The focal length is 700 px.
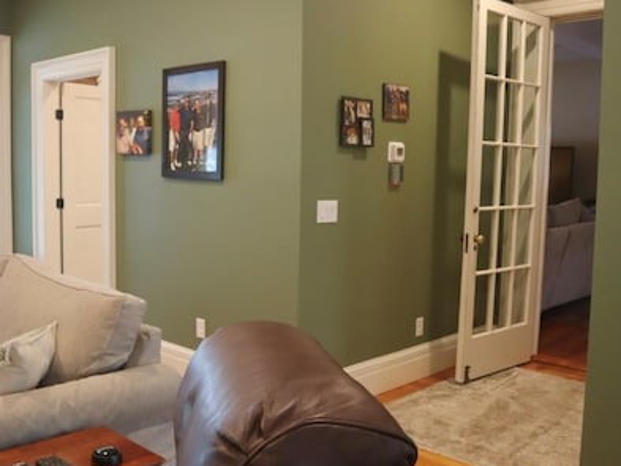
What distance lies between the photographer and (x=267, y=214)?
148 inches

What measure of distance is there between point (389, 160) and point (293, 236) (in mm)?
851

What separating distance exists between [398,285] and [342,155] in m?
0.95

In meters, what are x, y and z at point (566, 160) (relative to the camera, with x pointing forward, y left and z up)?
(9.62, -3.38, 0.97)

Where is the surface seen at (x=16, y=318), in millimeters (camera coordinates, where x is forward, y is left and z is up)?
(2591, 1123, -326)

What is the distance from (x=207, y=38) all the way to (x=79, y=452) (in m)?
2.73

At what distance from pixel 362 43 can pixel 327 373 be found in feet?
10.2

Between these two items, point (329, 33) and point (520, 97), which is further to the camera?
point (520, 97)

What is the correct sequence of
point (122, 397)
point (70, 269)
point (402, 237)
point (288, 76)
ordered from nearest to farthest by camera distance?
point (122, 397) < point (288, 76) < point (402, 237) < point (70, 269)

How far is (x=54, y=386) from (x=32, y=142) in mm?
3896

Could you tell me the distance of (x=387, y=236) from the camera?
4173mm

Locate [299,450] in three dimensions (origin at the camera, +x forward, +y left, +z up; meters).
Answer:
(0.89, 0.01, -0.28)

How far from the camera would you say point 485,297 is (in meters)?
4.72

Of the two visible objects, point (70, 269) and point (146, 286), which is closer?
point (146, 286)

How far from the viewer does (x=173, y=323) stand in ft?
14.2

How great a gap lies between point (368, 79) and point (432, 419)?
1.88 meters

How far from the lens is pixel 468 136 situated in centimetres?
458

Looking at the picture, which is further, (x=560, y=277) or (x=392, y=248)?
(x=560, y=277)

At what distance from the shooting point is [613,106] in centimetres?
255

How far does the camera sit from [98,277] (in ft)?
18.9

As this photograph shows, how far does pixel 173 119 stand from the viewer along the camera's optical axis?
4227 millimetres

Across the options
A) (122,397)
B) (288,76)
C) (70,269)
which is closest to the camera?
(122,397)

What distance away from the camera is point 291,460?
89 centimetres
